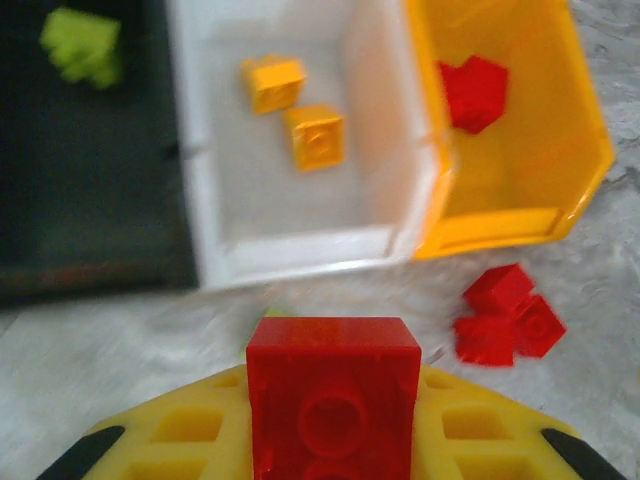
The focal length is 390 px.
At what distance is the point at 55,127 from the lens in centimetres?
22.8

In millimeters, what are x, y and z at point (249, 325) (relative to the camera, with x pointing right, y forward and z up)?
(-45, 237, -51)

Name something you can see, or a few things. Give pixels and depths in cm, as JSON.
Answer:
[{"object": "black bin", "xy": [90, 200], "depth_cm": 22.5}, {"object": "white bin", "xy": [300, 250], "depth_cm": 21.2}, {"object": "orange-yellow bin", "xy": [520, 190], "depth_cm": 29.2}, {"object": "lime green lego", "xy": [82, 48], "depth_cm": 21.3}, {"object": "red lego", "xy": [333, 380], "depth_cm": 6.3}]

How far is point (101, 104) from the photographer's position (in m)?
0.237

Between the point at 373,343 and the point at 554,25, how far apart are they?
0.279m

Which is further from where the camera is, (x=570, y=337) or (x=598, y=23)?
(x=598, y=23)

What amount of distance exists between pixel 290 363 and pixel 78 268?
0.162 m

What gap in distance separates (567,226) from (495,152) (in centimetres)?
7.9

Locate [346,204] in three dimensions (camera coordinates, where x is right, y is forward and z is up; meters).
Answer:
(0.015, 0.266, 0.024)

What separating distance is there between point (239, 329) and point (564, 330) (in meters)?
0.215

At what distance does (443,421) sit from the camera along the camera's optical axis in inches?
2.63

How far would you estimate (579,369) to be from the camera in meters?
0.288

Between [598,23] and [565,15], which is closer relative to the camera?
[565,15]

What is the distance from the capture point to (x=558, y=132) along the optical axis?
0.839ft

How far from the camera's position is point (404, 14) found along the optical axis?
213mm

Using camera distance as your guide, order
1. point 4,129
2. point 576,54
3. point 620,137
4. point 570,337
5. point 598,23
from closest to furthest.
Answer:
point 4,129 < point 576,54 < point 570,337 < point 620,137 < point 598,23

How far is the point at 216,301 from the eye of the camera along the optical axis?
23.5 centimetres

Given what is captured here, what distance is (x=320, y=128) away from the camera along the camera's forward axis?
24.4cm
